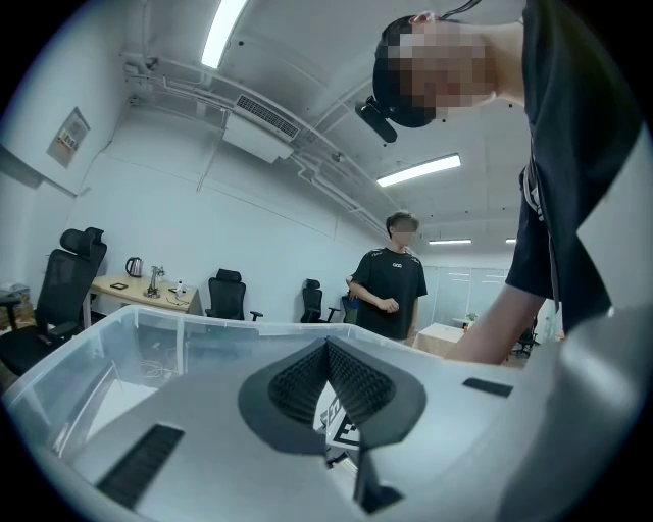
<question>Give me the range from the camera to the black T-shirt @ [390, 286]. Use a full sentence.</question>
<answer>The camera sees the black T-shirt @ [390, 286] at a depth of 972 millimeters.</answer>
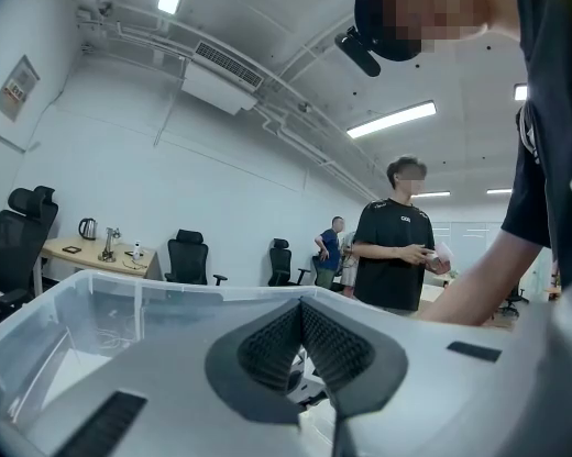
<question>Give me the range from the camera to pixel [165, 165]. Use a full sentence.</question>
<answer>The camera sees pixel [165, 165] at a depth of 1831 millimeters.</answer>
